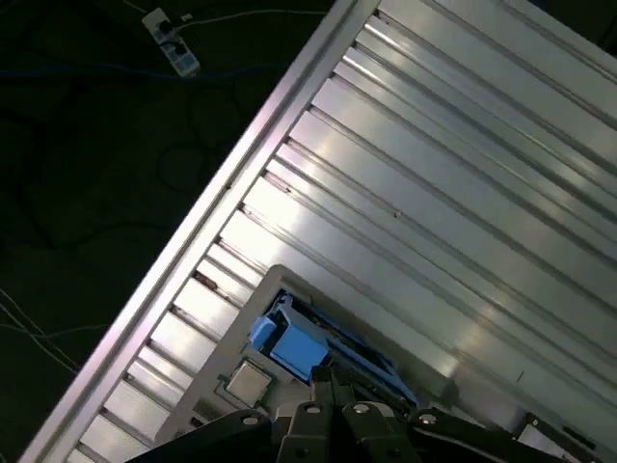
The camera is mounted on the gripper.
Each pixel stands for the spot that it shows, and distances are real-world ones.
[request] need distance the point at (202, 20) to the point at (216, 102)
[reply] 276 mm
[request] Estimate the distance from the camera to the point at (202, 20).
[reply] 1224 mm
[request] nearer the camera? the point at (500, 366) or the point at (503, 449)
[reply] the point at (503, 449)
